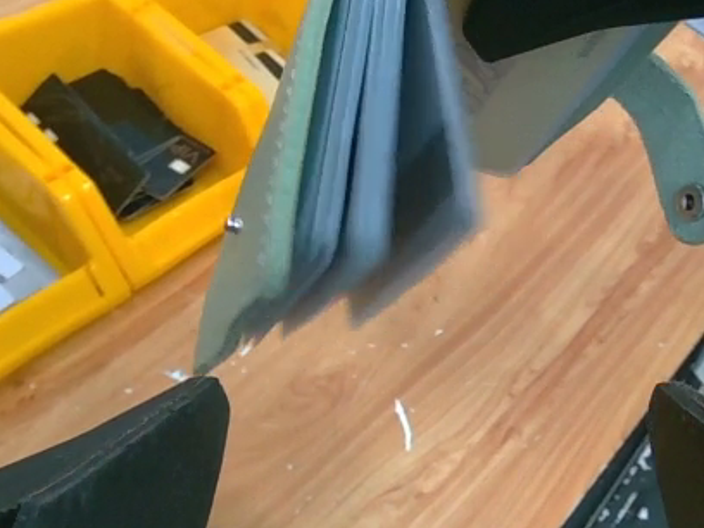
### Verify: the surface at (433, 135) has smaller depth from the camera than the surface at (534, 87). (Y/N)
Y

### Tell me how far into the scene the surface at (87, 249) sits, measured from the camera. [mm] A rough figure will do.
Seen from the camera, the surface at (87, 249) lies at a depth of 424 millimetres.

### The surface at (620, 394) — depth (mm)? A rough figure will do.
The estimated depth of the surface at (620, 394) from the camera is 484 millimetres.

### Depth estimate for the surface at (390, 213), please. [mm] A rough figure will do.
Along the camera's viewing axis, the surface at (390, 213) is 125 millimetres out.

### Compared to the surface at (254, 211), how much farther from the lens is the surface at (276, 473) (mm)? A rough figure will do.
How much farther the surface at (276, 473) is than the surface at (254, 211) from the camera: 298 millimetres.

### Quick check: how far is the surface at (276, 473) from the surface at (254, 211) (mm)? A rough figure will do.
The 3D distance between the surface at (276, 473) and the surface at (254, 211) comes to 325 millimetres.

